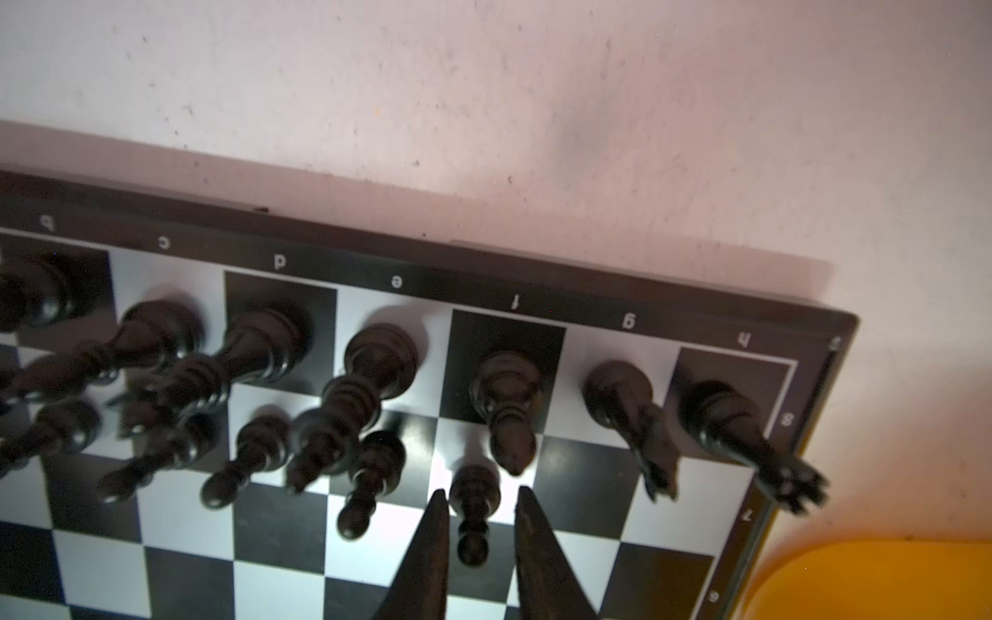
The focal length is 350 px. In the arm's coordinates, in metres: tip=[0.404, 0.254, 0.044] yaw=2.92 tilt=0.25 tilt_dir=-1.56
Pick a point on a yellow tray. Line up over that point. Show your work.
Yellow tray: at (849, 579)
Where the gripper would land: (473, 506)
Gap right in the picture: about 0.120 m
Gap up in the picture: about -0.034 m
Picture right, in the arm's axes = (cos(yaw), sin(yaw)) = (cos(2.92), sin(2.92)) = (-0.976, 0.220)
Picture up, in the arm's axes = (-sin(yaw), cos(yaw)) = (-0.220, -0.976)
Move = gap right * picture right + gap up * picture up = 0.120 * (-0.976, 0.220) + (-0.034) * (-0.220, -0.976) = (-0.110, 0.060) m
New position = tip + move = (0.404, 0.254) + (-0.110, 0.060) = (0.294, 0.314) m
Distance to move = sqrt((-0.110)^2 + 0.060^2) = 0.125 m
Lined up to begin with (within 0.02 m)? 0.125 >= 0.02, so no
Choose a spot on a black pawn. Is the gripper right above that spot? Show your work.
Black pawn: at (377, 470)
Where the gripper would land: (473, 506)
Gap right in the picture: about -0.027 m
Gap up in the picture: about 0.006 m
Picture right, in the arm's axes = (cos(yaw), sin(yaw)) = (cos(2.92), sin(2.92)) = (-0.976, 0.220)
Picture up, in the arm's axes = (-sin(yaw), cos(yaw)) = (-0.220, -0.976)
Move = gap right * picture right + gap up * picture up = -0.027 * (-0.976, 0.220) + 0.006 * (-0.220, -0.976) = (0.025, -0.012) m
New position = tip + move = (0.404, 0.254) + (0.025, -0.012) = (0.429, 0.242) m
Distance to move = sqrt(0.025^2 + (-0.012)^2) = 0.028 m
Lined up (within 0.02 m)? 0.028 >= 0.02, so no
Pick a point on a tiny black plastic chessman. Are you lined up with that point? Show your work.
Tiny black plastic chessman: at (380, 352)
Where the gripper would land: (473, 506)
Gap right in the picture: about -0.023 m
Gap up in the picture: about 0.040 m
Picture right, in the arm's axes = (cos(yaw), sin(yaw)) = (cos(2.92), sin(2.92)) = (-0.976, 0.220)
Picture up, in the arm's axes = (-sin(yaw), cos(yaw)) = (-0.220, -0.976)
Move = gap right * picture right + gap up * picture up = -0.023 * (-0.976, 0.220) + 0.040 * (-0.220, -0.976) = (0.014, -0.044) m
New position = tip + move = (0.404, 0.254) + (0.014, -0.044) = (0.418, 0.210) m
Distance to move = sqrt(0.014^2 + (-0.044)^2) = 0.046 m
Lined up (within 0.02 m)? 0.046 >= 0.02, so no
